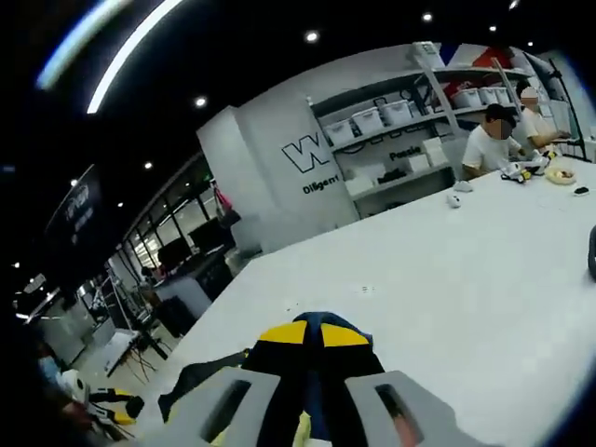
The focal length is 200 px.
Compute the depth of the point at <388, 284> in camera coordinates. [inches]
~18 inches
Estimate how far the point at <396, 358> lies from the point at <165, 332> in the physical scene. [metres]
~3.55 metres
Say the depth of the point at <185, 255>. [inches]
~106 inches
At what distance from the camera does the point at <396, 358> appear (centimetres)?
~26 centimetres
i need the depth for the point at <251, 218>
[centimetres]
~240 centimetres
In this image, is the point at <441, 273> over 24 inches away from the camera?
no
